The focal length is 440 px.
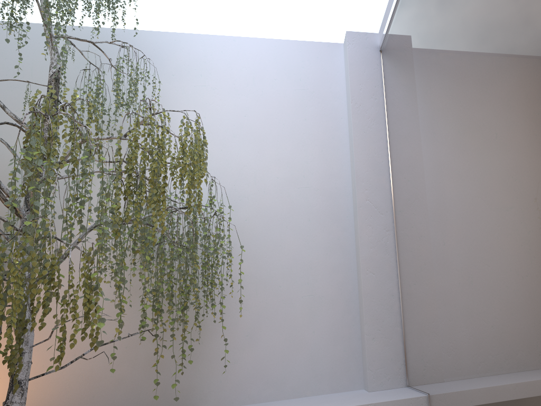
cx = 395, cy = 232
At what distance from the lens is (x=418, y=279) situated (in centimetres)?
295

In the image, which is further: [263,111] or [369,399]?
[263,111]

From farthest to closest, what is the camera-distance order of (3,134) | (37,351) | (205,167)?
(3,134), (37,351), (205,167)

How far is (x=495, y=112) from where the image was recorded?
185 cm

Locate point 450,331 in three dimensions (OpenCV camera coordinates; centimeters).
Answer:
(31, 53, 241)

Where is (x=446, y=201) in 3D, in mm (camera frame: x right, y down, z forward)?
(275, -174, 2421)

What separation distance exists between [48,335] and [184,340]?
3.07 ft

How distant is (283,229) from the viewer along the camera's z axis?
350 centimetres

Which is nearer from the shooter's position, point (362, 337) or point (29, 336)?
point (29, 336)

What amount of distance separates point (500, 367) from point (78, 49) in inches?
136

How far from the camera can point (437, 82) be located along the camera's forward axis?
8.27ft

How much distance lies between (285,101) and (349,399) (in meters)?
2.44

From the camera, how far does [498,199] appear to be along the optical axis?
6.07 feet

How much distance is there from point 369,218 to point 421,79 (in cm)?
115

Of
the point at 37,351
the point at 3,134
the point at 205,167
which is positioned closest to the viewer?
the point at 205,167

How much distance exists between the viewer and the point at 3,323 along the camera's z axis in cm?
293

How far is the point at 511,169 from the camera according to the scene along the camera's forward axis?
1740mm

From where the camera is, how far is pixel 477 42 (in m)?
2.00

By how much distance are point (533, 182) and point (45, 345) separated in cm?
326

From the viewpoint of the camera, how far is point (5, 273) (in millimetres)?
1901

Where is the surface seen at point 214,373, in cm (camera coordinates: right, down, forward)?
(-127, 100, 316)

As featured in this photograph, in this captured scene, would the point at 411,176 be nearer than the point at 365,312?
Yes

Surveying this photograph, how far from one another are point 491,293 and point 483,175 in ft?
1.71
